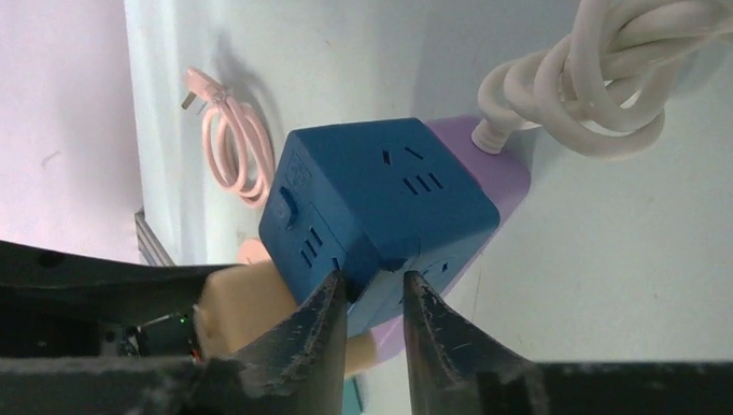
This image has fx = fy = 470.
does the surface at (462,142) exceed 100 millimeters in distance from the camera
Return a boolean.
true
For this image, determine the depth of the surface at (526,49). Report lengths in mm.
183 millimeters
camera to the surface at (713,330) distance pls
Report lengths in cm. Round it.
15 centimeters
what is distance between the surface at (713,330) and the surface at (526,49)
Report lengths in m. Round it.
0.12 meters
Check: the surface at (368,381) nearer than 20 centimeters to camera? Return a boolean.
false
